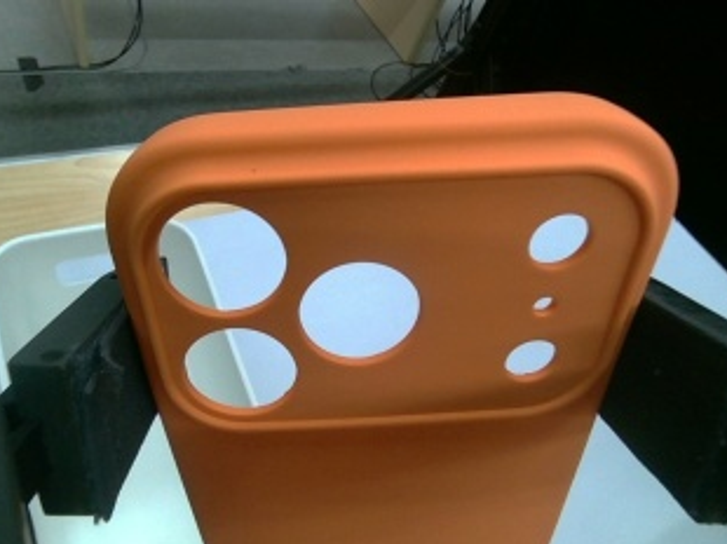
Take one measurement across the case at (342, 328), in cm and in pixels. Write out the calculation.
True span ~ 7.6 cm
Edges: (137, 328), (627, 328)
Span in the image = 627 - 137 = 490 px
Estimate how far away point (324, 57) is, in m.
1.855
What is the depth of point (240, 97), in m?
1.619
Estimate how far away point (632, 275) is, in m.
0.073
